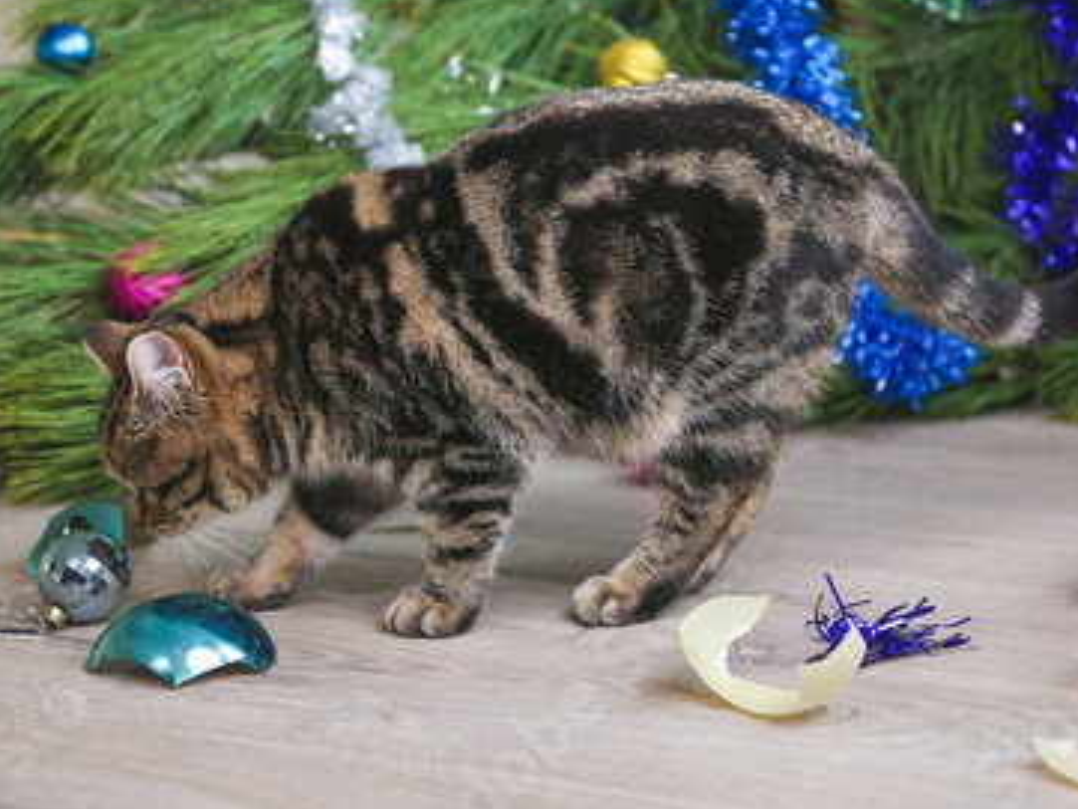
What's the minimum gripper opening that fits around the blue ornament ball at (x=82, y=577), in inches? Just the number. 1.6
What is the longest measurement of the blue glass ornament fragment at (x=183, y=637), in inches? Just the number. 2.8
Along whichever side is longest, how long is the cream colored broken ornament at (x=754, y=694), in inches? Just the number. 2.8
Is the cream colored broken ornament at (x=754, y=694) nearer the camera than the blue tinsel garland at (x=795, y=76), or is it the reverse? cream colored broken ornament
